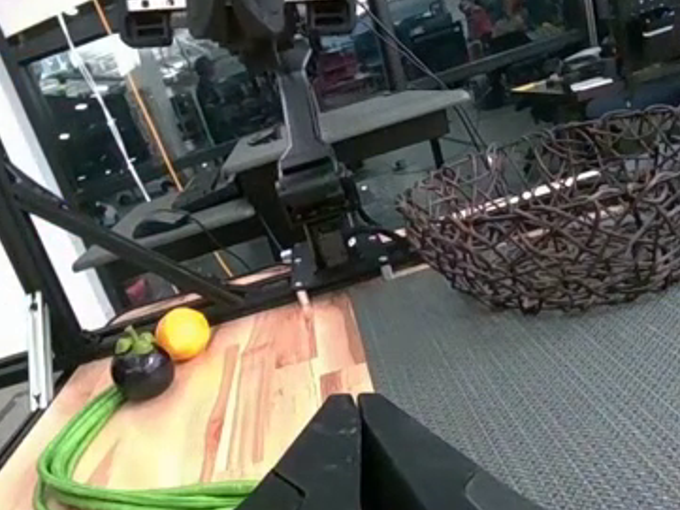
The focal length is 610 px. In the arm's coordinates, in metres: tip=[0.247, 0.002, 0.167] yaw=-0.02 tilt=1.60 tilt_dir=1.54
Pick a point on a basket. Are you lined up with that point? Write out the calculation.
Basket: at (577, 219)
Going straight down, the gripper lands: below the image
Error right in the image ~ 0.172 m
Error up in the image ~ 0.348 m
Image right, in the arm's axes = (cos(yaw), sin(yaw)) = (cos(-0.02), sin(-0.02)) = (1.000, -0.020)
Image up, in the arm's axes = (-sin(yaw), cos(yaw)) = (0.020, 1.000)
Move = error right * image right + error up * image up = 0.172 * (1.000, -0.020) + 0.348 * (0.020, 1.000) = (0.179, 0.345) m
Target = tip + move = (0.247, 0.002) + (0.179, 0.345) = (0.426, 0.347) m
Distance to move = sqrt(0.179**2 + 0.345**2) = 0.389 m
Lined up (within 0.02 m)? 0.389 >= 0.02, so no
